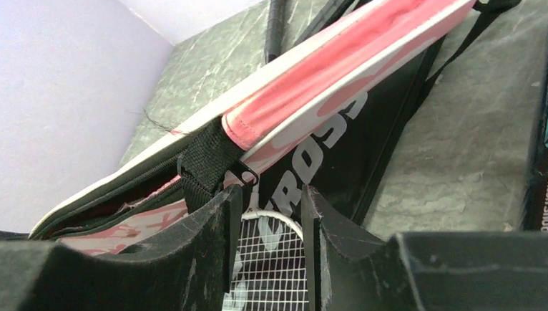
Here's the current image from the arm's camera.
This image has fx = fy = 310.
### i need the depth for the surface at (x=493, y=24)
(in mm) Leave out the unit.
270

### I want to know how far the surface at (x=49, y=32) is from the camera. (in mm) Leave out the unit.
728

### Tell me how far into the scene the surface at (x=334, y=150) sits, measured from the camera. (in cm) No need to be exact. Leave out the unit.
33

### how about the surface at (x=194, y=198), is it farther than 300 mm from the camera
No

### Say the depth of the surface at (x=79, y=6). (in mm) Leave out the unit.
765

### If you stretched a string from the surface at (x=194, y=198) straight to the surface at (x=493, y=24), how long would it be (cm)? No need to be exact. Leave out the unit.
30

